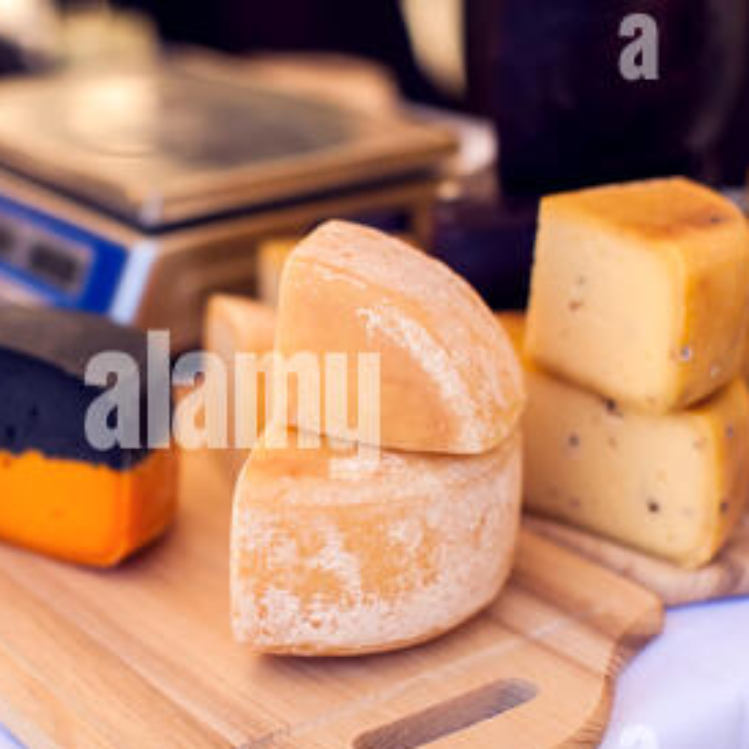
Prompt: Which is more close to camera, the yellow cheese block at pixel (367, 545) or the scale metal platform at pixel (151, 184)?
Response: the yellow cheese block

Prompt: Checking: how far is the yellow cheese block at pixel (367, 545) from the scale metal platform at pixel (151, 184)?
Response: 33.6 centimeters

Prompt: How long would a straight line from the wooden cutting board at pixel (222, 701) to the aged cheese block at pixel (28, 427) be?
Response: 18.0 centimeters

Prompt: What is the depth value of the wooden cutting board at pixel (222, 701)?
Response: 87.2 centimeters

